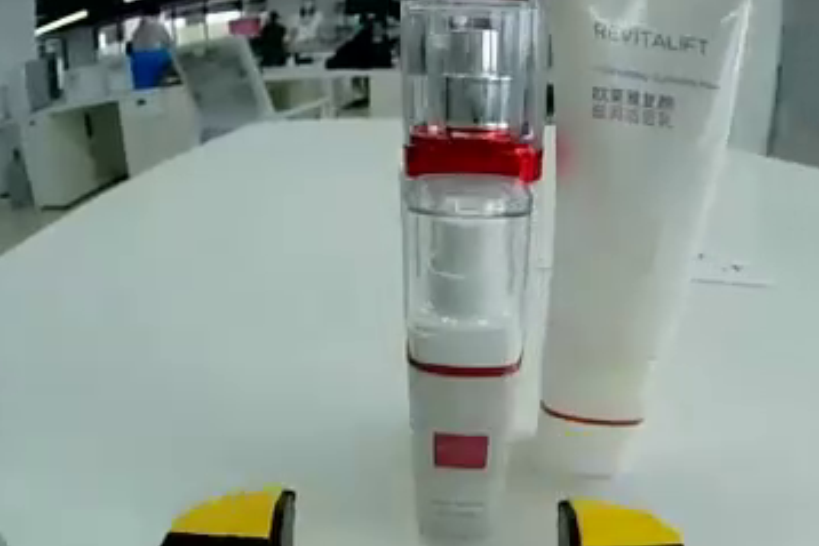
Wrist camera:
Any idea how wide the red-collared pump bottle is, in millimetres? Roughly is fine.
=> 29
